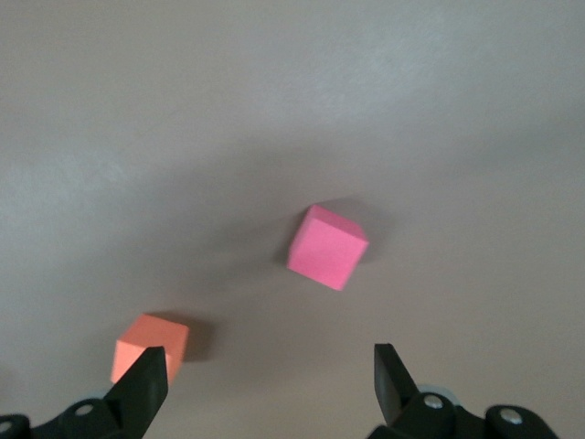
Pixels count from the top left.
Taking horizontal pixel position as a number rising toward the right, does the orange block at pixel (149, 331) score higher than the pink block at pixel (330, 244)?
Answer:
no
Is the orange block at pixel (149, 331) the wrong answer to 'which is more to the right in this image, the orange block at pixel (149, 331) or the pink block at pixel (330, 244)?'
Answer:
yes
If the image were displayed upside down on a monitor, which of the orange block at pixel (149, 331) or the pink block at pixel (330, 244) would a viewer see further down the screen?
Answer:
the pink block
